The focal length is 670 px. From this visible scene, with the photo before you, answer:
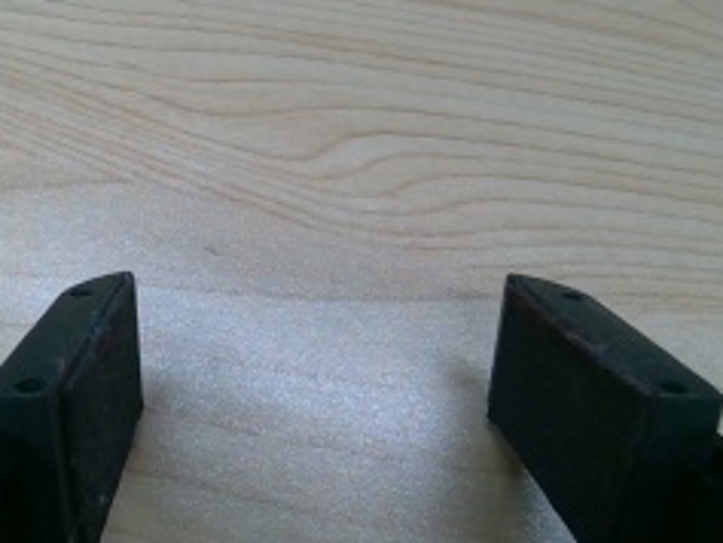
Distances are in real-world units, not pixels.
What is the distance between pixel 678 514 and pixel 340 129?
0.314 ft

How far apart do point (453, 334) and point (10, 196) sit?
8.8 cm

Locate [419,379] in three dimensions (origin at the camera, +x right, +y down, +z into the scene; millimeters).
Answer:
(9, 19, 115)

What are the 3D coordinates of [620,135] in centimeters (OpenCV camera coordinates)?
(5.4, -2.9, 15.2)

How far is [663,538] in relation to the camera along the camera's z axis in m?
0.07

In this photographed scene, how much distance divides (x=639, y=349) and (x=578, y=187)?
0.07m

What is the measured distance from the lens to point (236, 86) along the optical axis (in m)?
0.14

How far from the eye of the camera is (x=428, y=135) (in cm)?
14.5

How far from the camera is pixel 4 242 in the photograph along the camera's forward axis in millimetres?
116

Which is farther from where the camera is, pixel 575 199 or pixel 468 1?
pixel 468 1

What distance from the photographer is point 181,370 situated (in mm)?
109

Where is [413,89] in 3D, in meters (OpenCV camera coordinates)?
(0.011, -0.040, 0.151)

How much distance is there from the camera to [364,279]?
0.406 ft

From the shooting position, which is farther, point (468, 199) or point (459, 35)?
point (459, 35)

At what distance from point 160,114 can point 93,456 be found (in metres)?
0.09

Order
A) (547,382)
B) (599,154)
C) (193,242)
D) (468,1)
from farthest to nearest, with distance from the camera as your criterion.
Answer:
1. (468,1)
2. (599,154)
3. (193,242)
4. (547,382)

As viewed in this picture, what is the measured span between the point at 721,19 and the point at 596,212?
0.07 metres

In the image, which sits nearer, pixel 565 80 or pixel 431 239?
pixel 431 239

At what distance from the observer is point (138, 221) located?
12.3 cm

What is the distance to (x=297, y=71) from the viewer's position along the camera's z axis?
0.492ft

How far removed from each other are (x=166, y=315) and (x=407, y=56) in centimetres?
8.4

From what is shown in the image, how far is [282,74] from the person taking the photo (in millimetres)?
148

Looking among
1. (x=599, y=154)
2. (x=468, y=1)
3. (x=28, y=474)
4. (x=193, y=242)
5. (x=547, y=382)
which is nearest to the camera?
(x=28, y=474)
